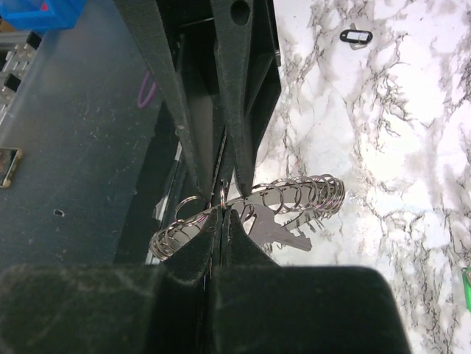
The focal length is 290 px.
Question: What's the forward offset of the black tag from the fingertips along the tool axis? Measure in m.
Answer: 0.37

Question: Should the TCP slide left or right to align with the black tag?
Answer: right

